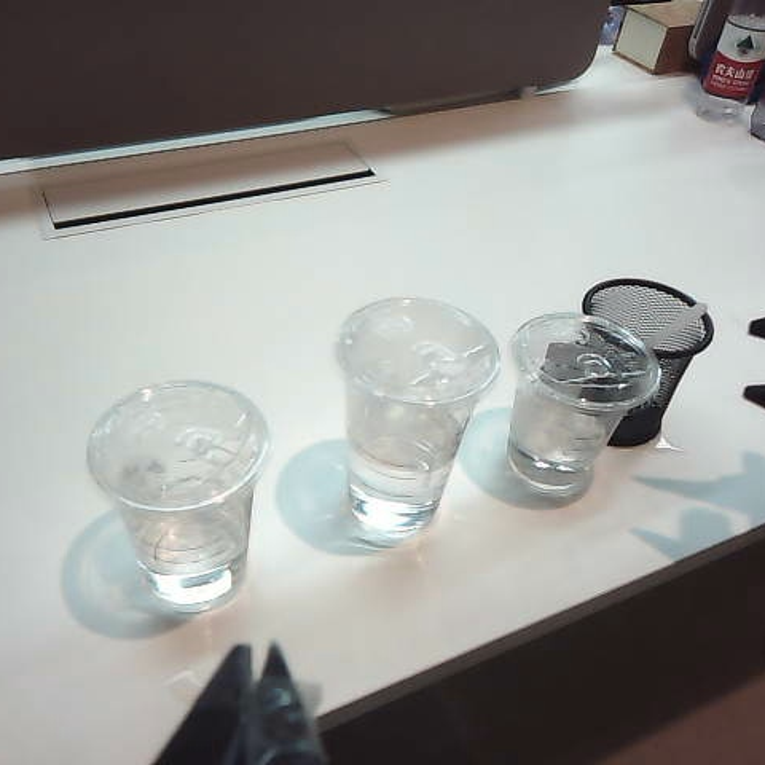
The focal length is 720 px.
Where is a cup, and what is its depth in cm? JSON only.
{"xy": [177, 453], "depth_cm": 38.6}
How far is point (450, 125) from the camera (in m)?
0.991
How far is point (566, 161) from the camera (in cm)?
92.9
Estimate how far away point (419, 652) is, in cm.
43.8
